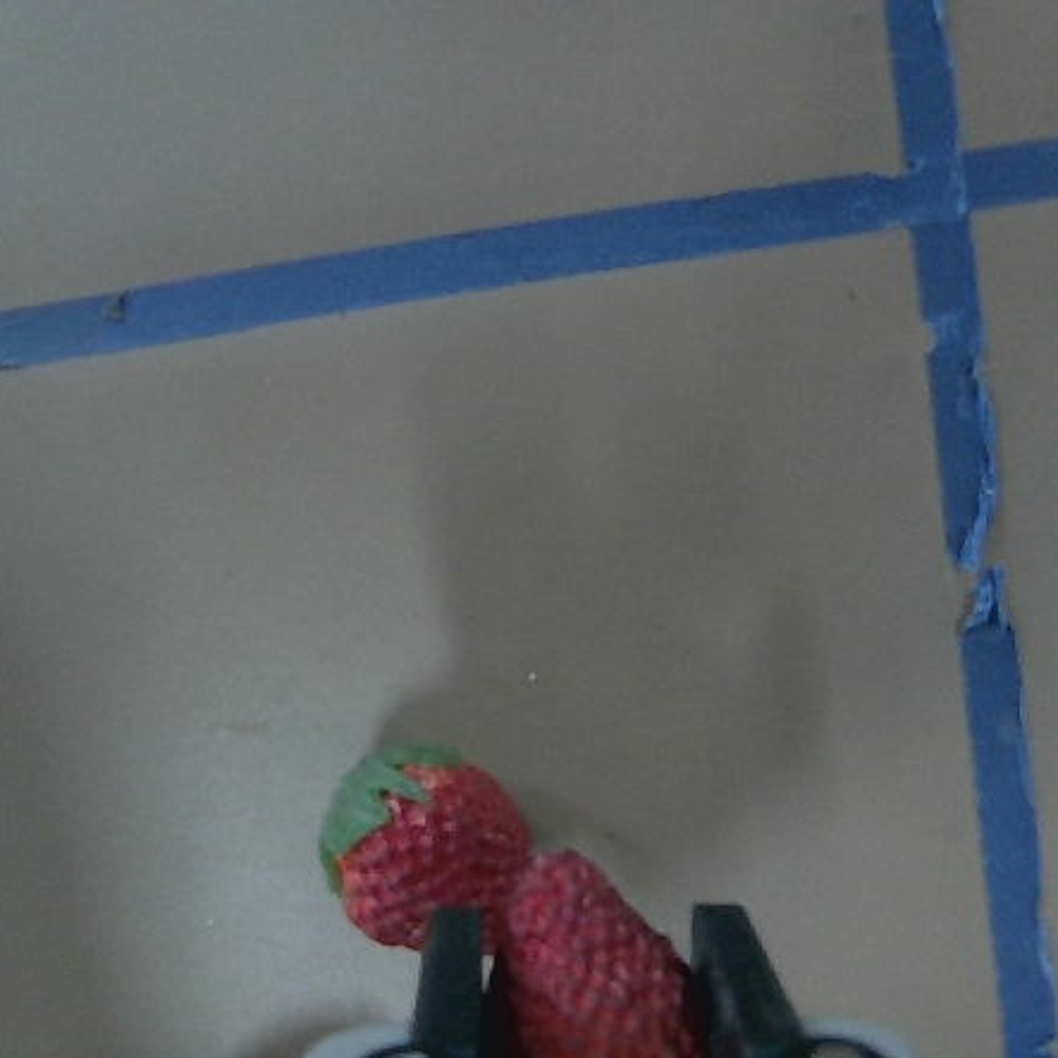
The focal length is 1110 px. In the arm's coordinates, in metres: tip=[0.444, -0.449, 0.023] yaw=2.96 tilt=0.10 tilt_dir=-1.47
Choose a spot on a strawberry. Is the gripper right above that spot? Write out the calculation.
Strawberry: pixel (421, 834)
Spot straight below the gripper: (586, 976)
Offset right in the image: about -0.024 m
Offset up in the image: about 0.020 m
Image right, in the arm's axes = (cos(yaw), sin(yaw)) = (cos(2.96), sin(2.96)) = (-0.984, 0.181)
Image up, in the arm's axes = (-sin(yaw), cos(yaw)) = (-0.181, -0.984)
Move = offset right * image right + offset up * image up = -0.024 * (-0.984, 0.181) + 0.020 * (-0.181, -0.984) = (0.020, -0.024) m
Target = tip + move = (0.444, -0.449) + (0.020, -0.024) = (0.464, -0.473) m
Length of the move = sqrt(0.020^2 + (-0.024)^2) = 0.031 m
Lined up (within 0.02 m)? 0.031 >= 0.02, so no
